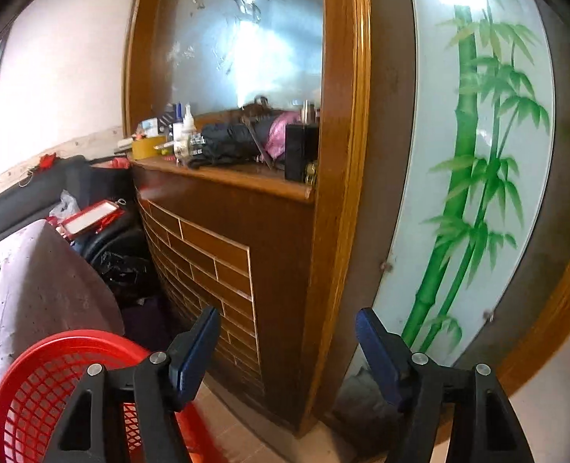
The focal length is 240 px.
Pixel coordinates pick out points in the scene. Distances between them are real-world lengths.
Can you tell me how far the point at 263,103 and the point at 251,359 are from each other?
0.561m

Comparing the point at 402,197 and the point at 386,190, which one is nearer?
the point at 386,190

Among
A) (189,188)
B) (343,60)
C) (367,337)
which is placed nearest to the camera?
(367,337)

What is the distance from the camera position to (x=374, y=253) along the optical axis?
0.290m

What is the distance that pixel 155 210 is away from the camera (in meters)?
0.547

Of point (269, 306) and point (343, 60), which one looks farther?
point (269, 306)

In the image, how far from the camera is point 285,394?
46.7 cm

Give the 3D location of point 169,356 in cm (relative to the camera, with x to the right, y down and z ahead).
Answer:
(-4.3, 4.6, 7.2)

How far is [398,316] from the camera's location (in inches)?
14.20

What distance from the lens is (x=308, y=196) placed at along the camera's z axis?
24.1 cm

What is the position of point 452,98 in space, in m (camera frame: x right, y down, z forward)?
(0.203, -0.169, 0.201)

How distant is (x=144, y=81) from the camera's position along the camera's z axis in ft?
2.858

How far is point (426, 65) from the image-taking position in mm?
206

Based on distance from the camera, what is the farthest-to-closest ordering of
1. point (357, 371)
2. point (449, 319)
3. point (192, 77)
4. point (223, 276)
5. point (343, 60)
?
1. point (192, 77)
2. point (357, 371)
3. point (223, 276)
4. point (449, 319)
5. point (343, 60)

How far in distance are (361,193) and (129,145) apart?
97.0cm

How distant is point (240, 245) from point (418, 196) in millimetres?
267

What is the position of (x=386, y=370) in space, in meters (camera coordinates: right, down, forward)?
(0.039, 0.052, 0.073)

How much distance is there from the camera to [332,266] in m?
0.252

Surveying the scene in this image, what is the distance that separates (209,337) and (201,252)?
1.247 ft

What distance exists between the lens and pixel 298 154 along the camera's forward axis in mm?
238

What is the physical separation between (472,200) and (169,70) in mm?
1044

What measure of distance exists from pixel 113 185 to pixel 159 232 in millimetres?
696

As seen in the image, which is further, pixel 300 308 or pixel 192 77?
pixel 192 77
